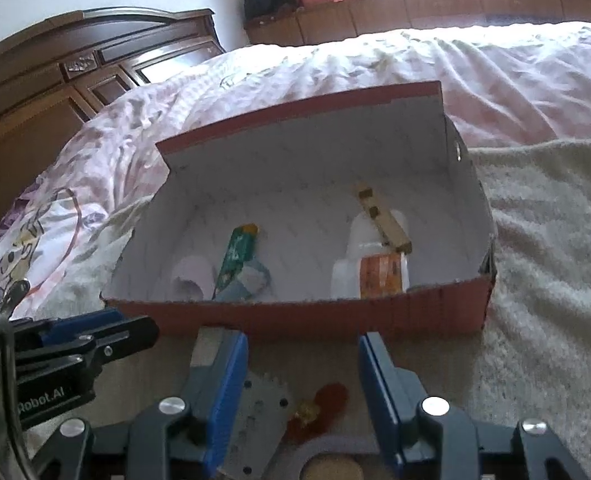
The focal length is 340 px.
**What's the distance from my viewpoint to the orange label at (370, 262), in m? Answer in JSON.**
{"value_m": 0.187}

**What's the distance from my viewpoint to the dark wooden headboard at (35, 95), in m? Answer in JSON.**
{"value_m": 0.848}

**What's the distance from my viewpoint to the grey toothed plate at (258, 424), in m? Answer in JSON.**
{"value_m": 0.169}

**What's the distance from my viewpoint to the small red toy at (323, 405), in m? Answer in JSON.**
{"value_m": 0.172}

